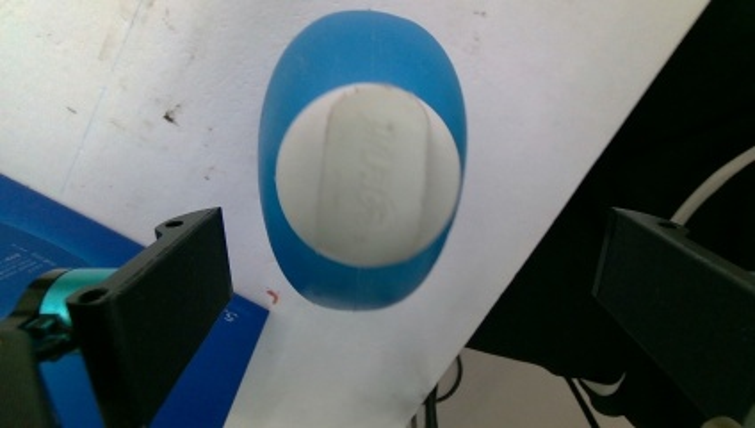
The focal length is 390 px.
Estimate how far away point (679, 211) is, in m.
0.36
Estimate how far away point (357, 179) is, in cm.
6.7
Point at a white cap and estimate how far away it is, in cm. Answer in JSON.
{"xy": [367, 173], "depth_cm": 6.7}
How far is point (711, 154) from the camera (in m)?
0.35
